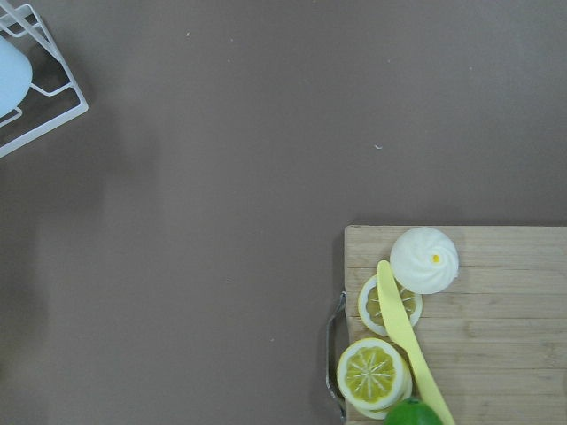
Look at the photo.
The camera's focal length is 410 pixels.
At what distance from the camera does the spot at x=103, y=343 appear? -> It's roughly 386 millimetres from the lens.
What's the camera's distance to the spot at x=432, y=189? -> I'd say 411 millimetres.
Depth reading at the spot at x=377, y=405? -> Approximately 349 millimetres.
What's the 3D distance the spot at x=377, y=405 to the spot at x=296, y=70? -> Around 328 millimetres, point to point.
